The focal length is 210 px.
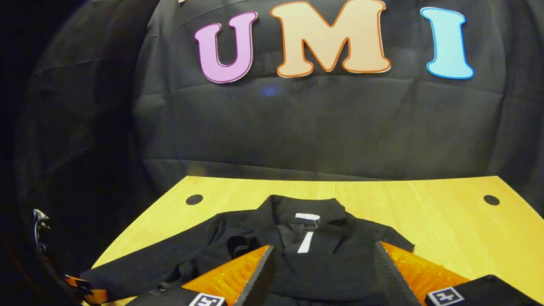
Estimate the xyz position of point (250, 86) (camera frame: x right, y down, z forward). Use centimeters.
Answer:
(-8.6, -26.8, 73.0)

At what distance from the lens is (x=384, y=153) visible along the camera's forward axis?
604 mm

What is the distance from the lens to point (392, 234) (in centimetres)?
32.1

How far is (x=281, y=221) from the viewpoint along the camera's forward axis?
44.5 cm

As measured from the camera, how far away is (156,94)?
3.086 feet

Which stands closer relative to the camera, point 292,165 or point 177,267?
point 177,267

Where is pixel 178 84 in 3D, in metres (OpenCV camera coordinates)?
(-0.440, -0.356, 0.862)

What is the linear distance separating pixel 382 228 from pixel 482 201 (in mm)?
336

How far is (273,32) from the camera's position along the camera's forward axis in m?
0.613

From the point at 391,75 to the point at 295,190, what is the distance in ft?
1.568

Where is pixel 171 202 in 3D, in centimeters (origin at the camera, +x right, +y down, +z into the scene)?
(-32.1, 16.0, 59.7)

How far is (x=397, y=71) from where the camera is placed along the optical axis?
50.9 centimetres

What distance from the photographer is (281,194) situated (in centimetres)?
56.5

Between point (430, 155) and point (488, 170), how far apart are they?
252mm

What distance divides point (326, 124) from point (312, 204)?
31.4cm

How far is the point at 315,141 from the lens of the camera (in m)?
0.697

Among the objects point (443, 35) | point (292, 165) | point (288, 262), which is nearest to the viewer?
point (288, 262)

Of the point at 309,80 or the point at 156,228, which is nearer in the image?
the point at 156,228

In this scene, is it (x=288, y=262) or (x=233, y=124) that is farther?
(x=233, y=124)

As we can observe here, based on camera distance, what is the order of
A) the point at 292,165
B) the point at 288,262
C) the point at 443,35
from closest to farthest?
the point at 288,262 < the point at 443,35 < the point at 292,165

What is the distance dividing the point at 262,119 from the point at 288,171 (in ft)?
0.768

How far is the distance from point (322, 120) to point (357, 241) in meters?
0.448

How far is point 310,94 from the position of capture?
0.651 metres
